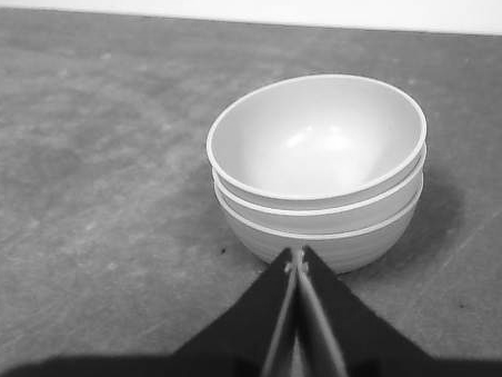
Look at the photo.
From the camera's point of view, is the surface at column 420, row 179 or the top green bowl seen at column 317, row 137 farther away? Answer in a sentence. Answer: Between the top green bowl seen at column 317, row 137 and the surface at column 420, row 179, the greater distance from the camera belongs to the top green bowl seen at column 317, row 137.
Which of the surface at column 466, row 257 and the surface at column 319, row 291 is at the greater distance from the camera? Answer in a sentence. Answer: For the surface at column 466, row 257 versus the surface at column 319, row 291, the deeper object is the surface at column 466, row 257.
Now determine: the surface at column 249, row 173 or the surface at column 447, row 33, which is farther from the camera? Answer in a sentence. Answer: Seen from the camera, of the surface at column 249, row 173 and the surface at column 447, row 33 the further one is the surface at column 447, row 33.
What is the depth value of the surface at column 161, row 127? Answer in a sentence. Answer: The camera sees the surface at column 161, row 127 at a depth of 52.0cm.
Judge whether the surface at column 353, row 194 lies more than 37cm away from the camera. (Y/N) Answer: N
